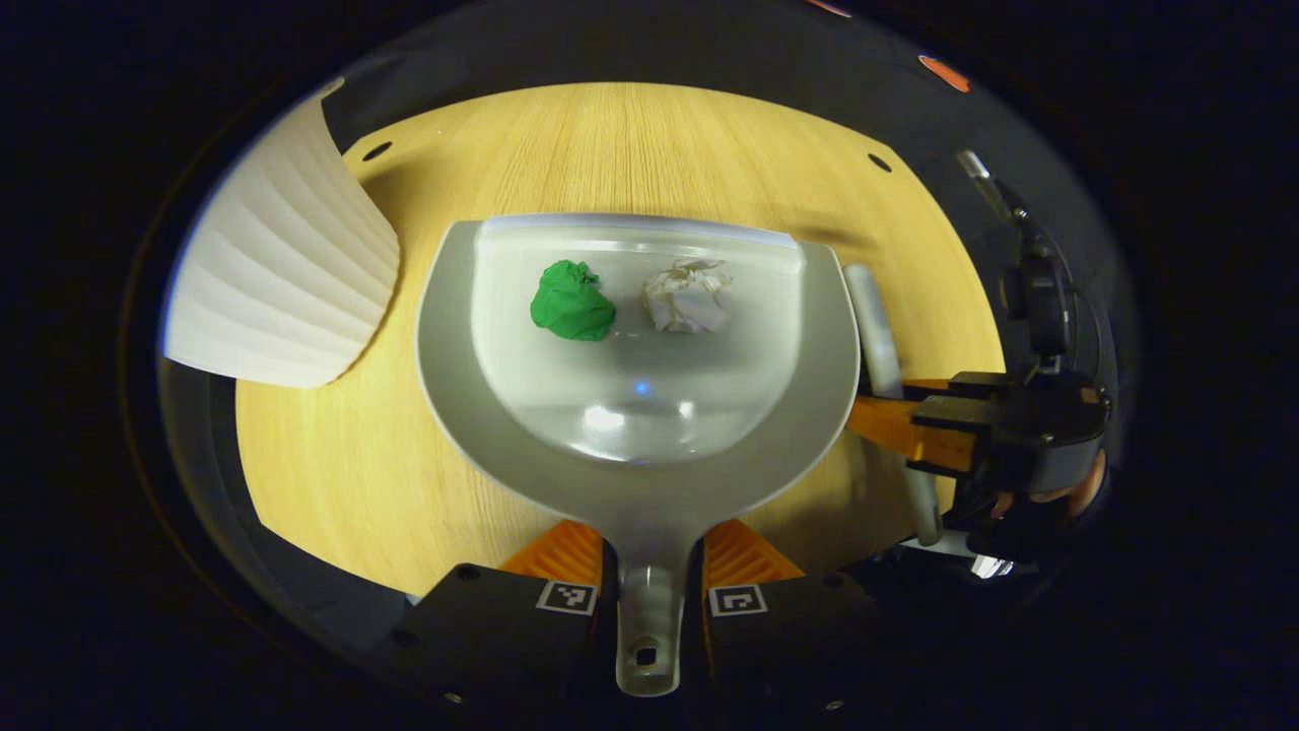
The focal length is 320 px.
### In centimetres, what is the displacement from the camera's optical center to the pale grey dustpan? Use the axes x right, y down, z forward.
(-0.4, 5.7, 14.6)

